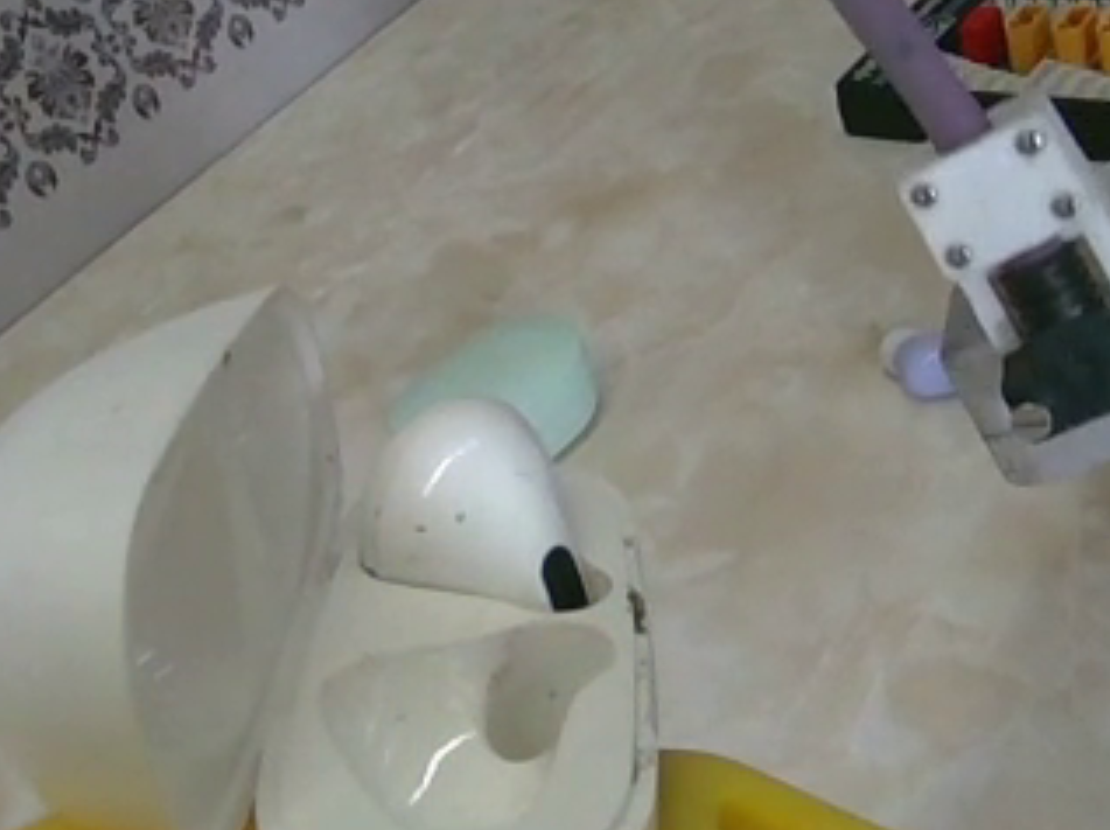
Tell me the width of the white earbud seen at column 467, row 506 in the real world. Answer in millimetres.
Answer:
12 millimetres
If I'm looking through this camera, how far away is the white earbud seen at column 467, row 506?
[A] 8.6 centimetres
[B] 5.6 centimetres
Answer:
A
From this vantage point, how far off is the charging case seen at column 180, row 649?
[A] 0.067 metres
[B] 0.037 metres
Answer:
A
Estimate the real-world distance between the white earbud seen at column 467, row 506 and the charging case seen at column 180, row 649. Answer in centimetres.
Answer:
2.4 centimetres
